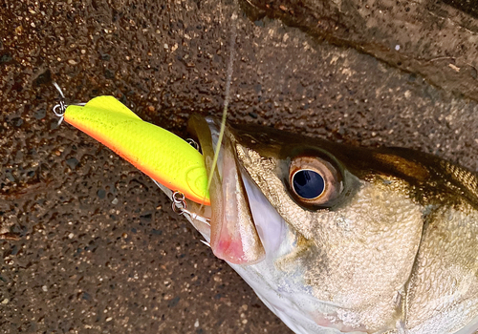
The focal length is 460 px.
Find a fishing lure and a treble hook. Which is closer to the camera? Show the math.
Fishing lure: pixel (141, 144), depth ≈ 19.6 cm
Treble hook: pixel (60, 105), depth ≈ 23.0 cm
Compare the depths: 19.6 < 23.0
Closer to the camera: fishing lure
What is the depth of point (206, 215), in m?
0.21
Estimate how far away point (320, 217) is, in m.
0.19
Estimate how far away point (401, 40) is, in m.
0.25
